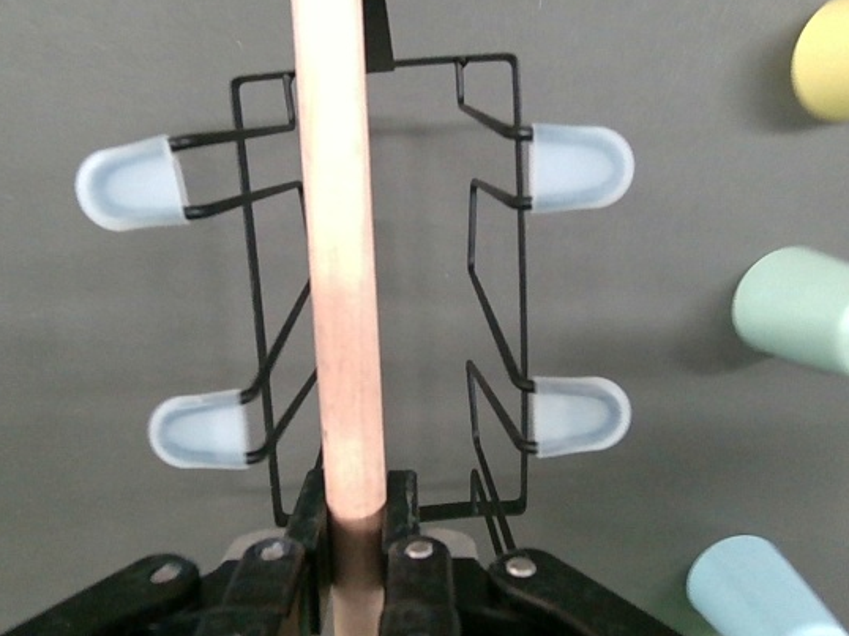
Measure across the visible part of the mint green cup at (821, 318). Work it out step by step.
Physical size ≈ 6.9 cm
Endpoints: (806, 365), (841, 260)
Size in the image = √((841 - 806)² + (365 - 260)²) = 111 px
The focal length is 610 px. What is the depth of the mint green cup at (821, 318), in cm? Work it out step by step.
Depth = focal length · physical size / size in the image = 610 · 6.9 / 111 = 37.9 cm
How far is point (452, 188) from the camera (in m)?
0.39
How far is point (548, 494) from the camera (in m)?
0.44
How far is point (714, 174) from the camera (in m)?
0.40
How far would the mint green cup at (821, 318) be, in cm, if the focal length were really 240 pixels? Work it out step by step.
Depth = focal length · physical size / size in the image = 240 · 6.9 / 111 = 14.9 cm
